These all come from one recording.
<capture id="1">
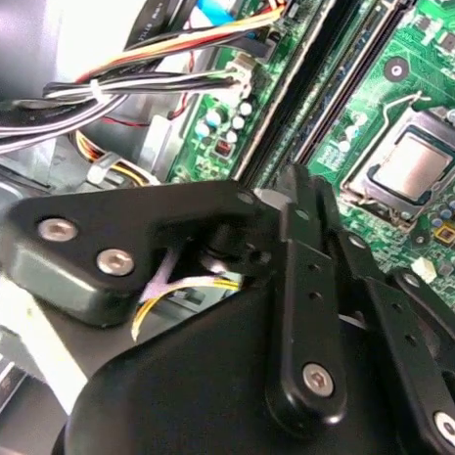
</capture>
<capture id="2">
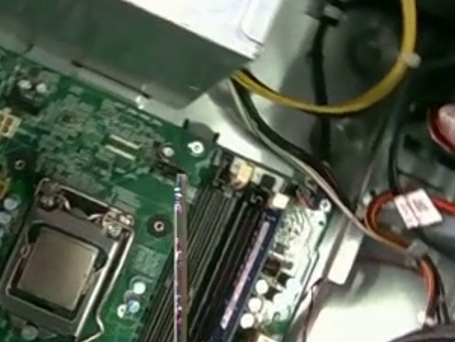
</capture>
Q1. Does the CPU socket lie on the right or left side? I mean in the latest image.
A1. left

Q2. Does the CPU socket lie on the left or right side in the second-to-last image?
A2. right

